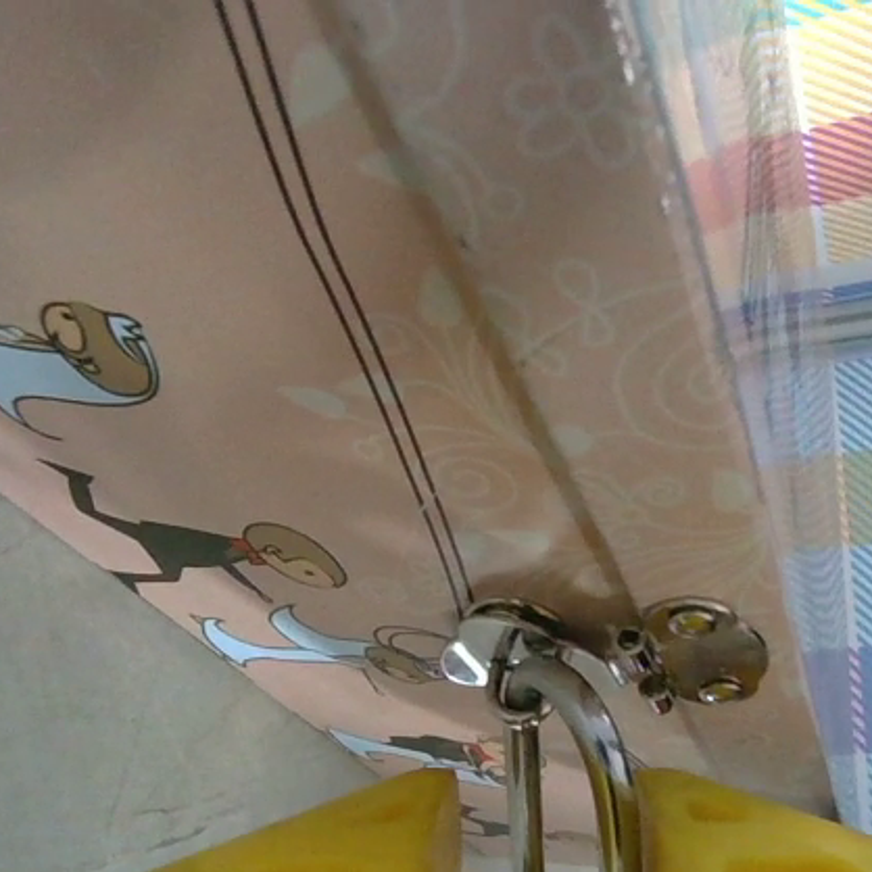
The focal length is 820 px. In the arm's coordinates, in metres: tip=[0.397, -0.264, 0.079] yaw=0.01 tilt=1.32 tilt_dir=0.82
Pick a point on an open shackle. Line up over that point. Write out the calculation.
Open shackle: at (603, 772)
Going straight down, the gripper lands at: (508, 813)
Error right in the image ≈ -0.007 m (as if seen from straight overhead; perspective puts the point's pixel right of the landing spot)
Error up in the image ≈ 0.004 m
Image right, in the arm's axes = (cos(yaw), sin(yaw)) = (cos(0.01), sin(0.01)) = (1.000, 0.010)
Image up, in the arm's axes = (-sin(yaw), cos(yaw)) = (-0.010, 1.000)
Move = error right × image right + error up × image up = -0.007 × (1.000, 0.010) + 0.004 × (-0.010, 1.000) = (-0.007, 0.004) m
Goal = tip + move = (0.397, -0.264) + (-0.007, 0.004) = (0.390, -0.260) m
Length of the move = √((-0.007)² + 0.004²) = 0.008 m
Lined up to begin with (within 0.02 m)? 0.008 < 0.02, so yes
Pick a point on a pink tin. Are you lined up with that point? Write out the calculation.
Pink tin: at (192, 209)
Going straight down, the gripper lands at: (508, 813)
Error right in the image ≈ -0.059 m
Error up in the image ≈ 0.041 m
Image right, in the arm's axes = (cos(yaw), sin(yaw)) = (cos(0.01), sin(0.01)) = (1.000, 0.010)
Image up, in the arm's axes = (-sin(yaw), cos(yaw)) = (-0.010, 1.000)
Move = error right × image right + error up × image up = -0.059 × (1.000, 0.010) + 0.041 × (-0.010, 1.000) = (-0.059, 0.040) m
Goal = tip + move = (0.397, -0.264) + (-0.059, 0.040) = (0.338, -0.224) m
Length of the move = √((-0.059)² + 0.040²) = 0.071 m
Lined up (within 0.02 m)? 0.071 ≥ 0.02, so no
